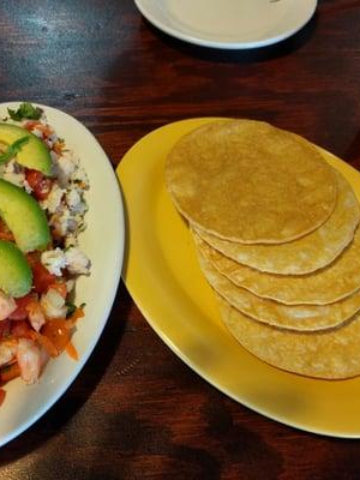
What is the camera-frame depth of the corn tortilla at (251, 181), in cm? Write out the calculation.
Edges: (166, 180), (336, 180)
Real size across the line of sight ≈ 13.6 cm
Size in pixels = 336 − 166 = 170 px
Focal length ≈ 540 px
Distance = focal length × real size ÷ size in pixels = 540 × 13.6 ÷ 170 = 43.2 cm
